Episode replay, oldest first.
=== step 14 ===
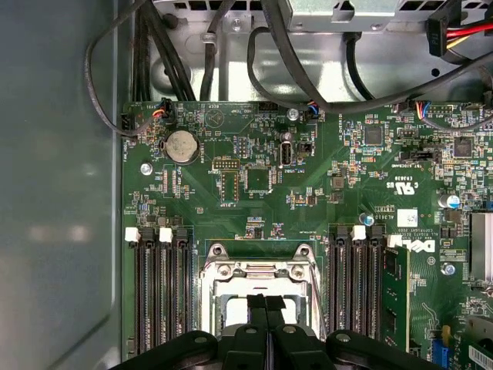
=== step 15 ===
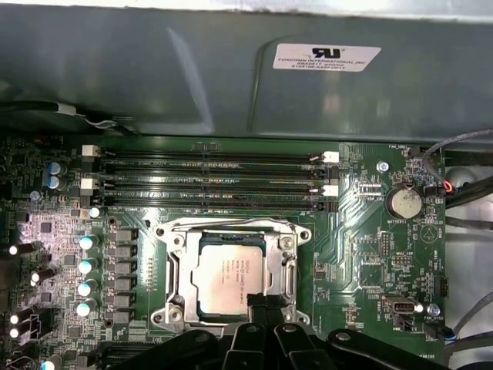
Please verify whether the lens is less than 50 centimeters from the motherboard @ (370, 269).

Yes.

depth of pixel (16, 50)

9.9 centimeters.

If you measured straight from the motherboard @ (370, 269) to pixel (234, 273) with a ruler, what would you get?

9.0 centimeters.

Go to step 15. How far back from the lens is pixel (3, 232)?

19.5 centimeters.

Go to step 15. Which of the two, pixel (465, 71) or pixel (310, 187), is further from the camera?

Pixel (310, 187).

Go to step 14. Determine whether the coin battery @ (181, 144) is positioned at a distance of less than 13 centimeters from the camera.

No.

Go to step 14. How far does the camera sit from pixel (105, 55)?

17.7 centimeters.

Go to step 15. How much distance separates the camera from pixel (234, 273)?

19.1 centimeters.

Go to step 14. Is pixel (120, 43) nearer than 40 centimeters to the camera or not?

Yes.

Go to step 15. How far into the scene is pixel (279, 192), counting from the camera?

19.9 centimeters.

